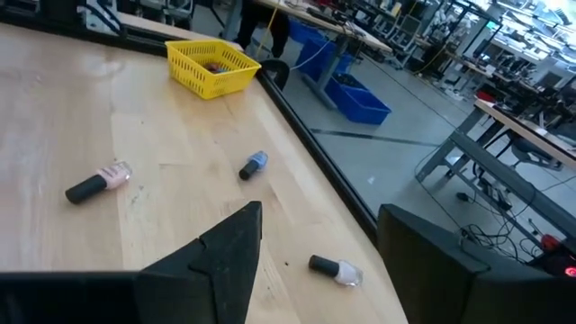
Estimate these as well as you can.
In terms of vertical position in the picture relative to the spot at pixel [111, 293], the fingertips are further up.
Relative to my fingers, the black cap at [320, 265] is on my right.
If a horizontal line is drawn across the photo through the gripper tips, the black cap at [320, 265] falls below it.
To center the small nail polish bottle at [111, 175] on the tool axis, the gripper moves 19.0 centimetres left and 5.8 centimetres down.
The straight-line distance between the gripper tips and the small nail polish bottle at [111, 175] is 26.1 centimetres.
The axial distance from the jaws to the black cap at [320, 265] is 16.4 centimetres.
